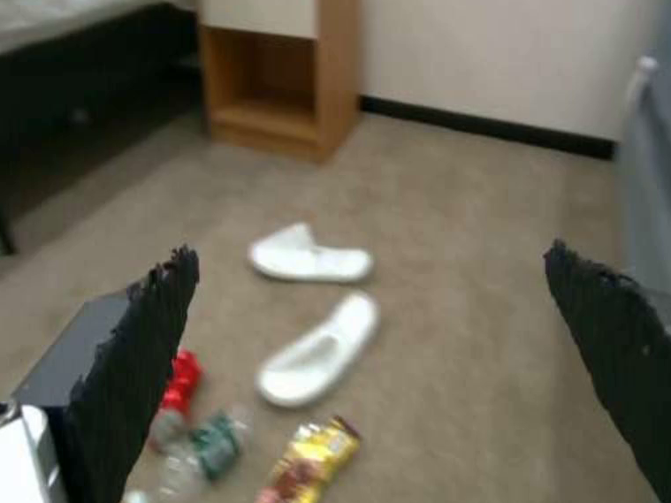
How far into the scene is point (351, 312), counting from the camera?
approximately 80.7 centimetres
Along the viewing direction, how far away is point (67, 162)?
approximately 131.5 centimetres
So how far is point (351, 312) from point (67, 162)?
approximately 103.2 centimetres
What's the as-the-crow-flies distance from point (550, 389) to point (647, 20)?
approximately 90.7 centimetres
